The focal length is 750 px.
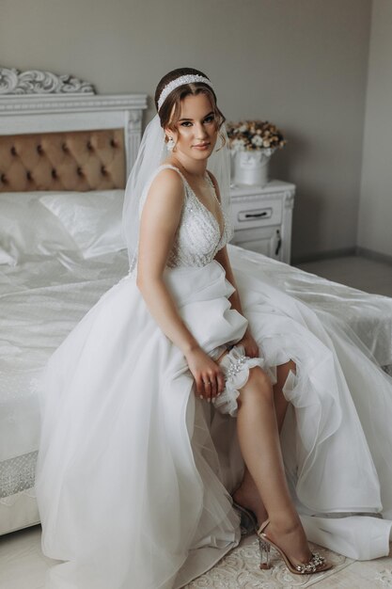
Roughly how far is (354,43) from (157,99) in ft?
12.1

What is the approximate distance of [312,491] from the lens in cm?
228

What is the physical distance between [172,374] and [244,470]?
516 mm

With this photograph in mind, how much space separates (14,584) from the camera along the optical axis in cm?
212

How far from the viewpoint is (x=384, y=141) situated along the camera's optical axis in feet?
18.5

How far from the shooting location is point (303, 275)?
3.39m

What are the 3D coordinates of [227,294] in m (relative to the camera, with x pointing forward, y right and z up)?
(2.30, 0.10, 0.00)

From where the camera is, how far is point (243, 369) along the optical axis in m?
2.15

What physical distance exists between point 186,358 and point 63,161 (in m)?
2.49

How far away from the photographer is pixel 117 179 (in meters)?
4.52

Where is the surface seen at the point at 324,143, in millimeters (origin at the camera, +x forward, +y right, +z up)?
(5539, 950, 1113)

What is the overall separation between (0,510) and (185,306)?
0.82 meters

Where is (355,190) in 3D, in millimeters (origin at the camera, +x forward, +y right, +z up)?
(5863, 1248, 811)

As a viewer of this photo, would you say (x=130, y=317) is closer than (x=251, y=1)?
Yes

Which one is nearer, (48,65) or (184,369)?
(184,369)

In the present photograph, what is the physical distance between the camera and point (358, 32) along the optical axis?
17.9 feet

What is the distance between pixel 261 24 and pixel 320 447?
11.5 feet

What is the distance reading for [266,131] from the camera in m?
4.71

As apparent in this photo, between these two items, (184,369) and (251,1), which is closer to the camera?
(184,369)

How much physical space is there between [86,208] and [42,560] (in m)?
2.06

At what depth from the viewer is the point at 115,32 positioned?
4.38m
